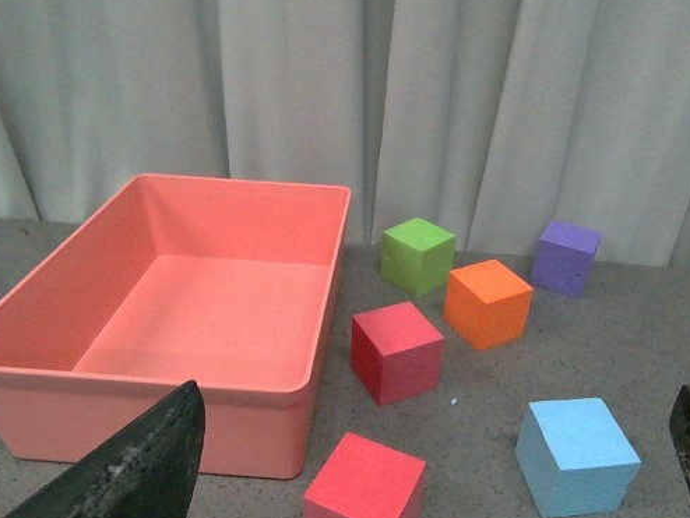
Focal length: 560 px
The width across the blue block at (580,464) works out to 8 centimeters.
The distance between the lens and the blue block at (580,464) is 38 centimeters.
